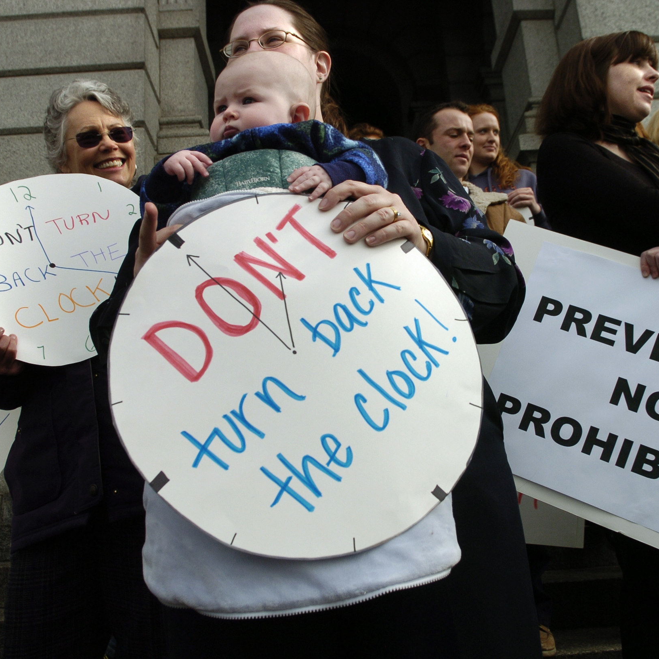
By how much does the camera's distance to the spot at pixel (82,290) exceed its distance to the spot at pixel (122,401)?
Just about 54.7 centimeters.

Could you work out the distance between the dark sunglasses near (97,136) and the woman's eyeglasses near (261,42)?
They're about 62.8 centimeters apart.

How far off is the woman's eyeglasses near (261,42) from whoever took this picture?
116.3 centimeters.

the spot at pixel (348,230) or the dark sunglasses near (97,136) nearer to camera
The spot at pixel (348,230) is nearer the lens.

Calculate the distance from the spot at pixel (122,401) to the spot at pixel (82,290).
Straight line: 61.4 centimeters.

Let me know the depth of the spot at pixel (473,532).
Depth: 97.4 centimeters.

